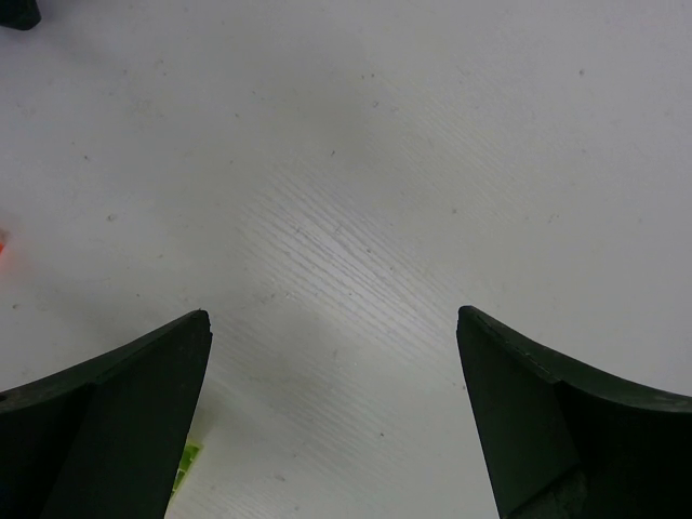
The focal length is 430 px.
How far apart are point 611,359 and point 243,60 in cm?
31.6

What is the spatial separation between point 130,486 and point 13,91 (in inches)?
8.95

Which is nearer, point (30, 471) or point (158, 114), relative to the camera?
point (30, 471)

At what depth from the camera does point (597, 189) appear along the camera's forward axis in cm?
30.9

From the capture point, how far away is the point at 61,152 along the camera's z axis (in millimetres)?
224

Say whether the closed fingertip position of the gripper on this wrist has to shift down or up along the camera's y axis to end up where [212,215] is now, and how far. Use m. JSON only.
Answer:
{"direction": "up", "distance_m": 0.046}

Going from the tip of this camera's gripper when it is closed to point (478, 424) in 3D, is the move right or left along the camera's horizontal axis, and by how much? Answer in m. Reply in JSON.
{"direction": "right", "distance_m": 0.044}

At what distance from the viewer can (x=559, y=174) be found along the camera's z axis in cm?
30.1

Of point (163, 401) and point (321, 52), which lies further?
point (321, 52)

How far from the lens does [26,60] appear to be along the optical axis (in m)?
0.224

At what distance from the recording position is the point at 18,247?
21.6cm

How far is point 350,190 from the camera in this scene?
0.860ft

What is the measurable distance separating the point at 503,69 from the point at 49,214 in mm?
297

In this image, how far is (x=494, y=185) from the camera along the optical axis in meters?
0.287

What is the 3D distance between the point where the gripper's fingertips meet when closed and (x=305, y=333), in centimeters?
10.3

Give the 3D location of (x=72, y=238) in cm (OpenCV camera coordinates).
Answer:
(-14.5, -1.3, 22.2)

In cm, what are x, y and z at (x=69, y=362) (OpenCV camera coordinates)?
(-14.3, 5.2, 21.7)

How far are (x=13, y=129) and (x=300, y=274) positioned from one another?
6.60 inches

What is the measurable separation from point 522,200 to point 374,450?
0.190 meters

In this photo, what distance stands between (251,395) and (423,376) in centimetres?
10.4

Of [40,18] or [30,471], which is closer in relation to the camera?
[30,471]

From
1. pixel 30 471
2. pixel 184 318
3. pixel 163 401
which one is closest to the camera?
pixel 30 471

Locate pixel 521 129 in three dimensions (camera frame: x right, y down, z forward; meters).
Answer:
(0.121, -0.093, 0.296)

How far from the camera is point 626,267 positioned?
0.309 m

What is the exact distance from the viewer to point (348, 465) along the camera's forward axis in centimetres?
24.8

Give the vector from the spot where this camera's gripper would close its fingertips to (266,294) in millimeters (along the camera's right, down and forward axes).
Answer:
(-41, -1, 95)

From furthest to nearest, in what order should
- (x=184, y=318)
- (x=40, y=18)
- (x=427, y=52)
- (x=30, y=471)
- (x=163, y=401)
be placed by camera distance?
1. (x=427, y=52)
2. (x=40, y=18)
3. (x=184, y=318)
4. (x=163, y=401)
5. (x=30, y=471)
